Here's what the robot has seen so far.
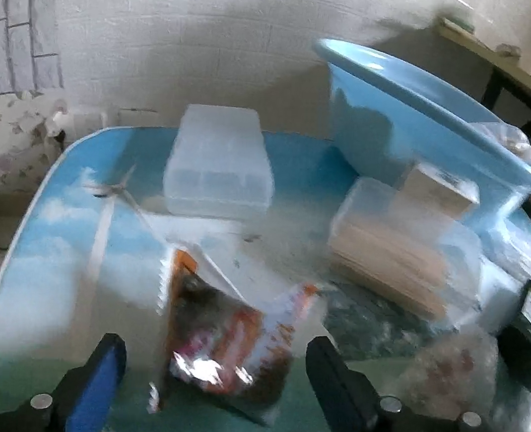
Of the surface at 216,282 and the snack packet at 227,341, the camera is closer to the snack packet at 227,341.
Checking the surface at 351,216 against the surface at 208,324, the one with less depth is the surface at 208,324.
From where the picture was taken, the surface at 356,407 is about 6.9 centimeters away.
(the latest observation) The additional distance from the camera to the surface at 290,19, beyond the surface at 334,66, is 35.9 centimeters.
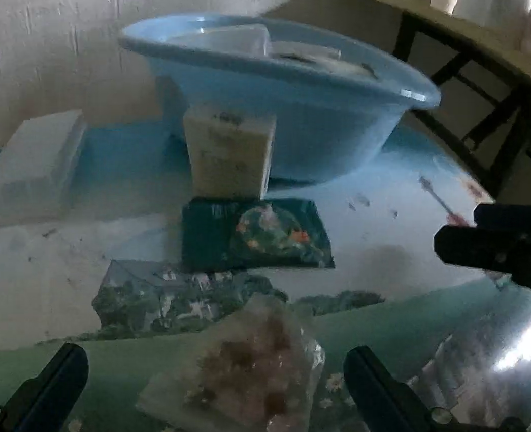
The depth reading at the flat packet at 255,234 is 16.6 centimeters.
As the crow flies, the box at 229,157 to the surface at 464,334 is 17.5 centimeters.
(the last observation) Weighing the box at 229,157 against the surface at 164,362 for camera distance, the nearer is the surface at 164,362.
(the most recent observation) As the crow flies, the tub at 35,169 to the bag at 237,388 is 16.6 centimeters.
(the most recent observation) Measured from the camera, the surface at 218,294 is 14.3 centimeters away.
